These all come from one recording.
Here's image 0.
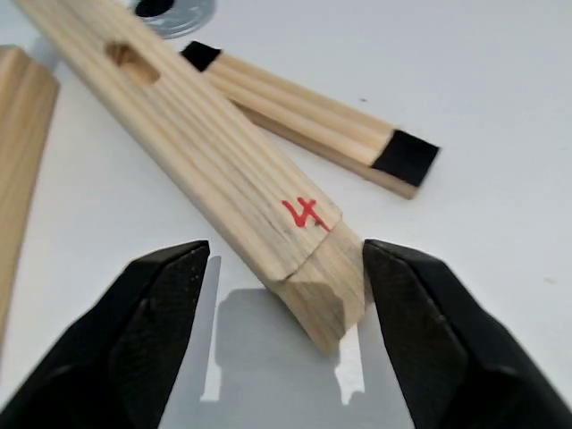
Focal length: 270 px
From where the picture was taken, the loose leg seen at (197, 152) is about 11 cm away.
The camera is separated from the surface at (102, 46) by 13 cm.
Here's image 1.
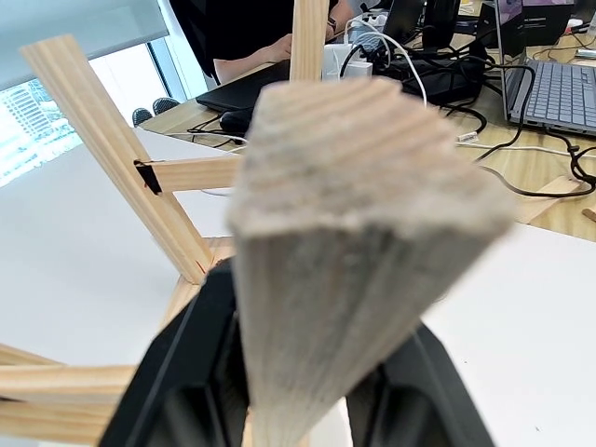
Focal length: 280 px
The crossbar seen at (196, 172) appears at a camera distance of 19 cm.
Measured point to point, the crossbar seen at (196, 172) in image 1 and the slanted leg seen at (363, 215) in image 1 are 18 cm apart.
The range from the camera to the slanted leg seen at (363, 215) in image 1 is 4 cm.
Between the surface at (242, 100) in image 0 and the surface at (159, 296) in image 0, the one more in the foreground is the surface at (159, 296) in image 0.
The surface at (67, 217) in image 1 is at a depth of 39 cm.
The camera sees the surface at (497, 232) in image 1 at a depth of 4 cm.
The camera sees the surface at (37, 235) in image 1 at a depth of 38 cm.
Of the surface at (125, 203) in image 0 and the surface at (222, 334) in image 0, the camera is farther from the surface at (125, 203) in image 0.
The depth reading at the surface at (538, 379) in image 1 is 19 cm.
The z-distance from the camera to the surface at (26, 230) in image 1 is 39 cm.
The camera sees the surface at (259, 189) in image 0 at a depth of 10 cm.
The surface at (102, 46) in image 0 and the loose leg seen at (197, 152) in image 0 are 8 cm apart.
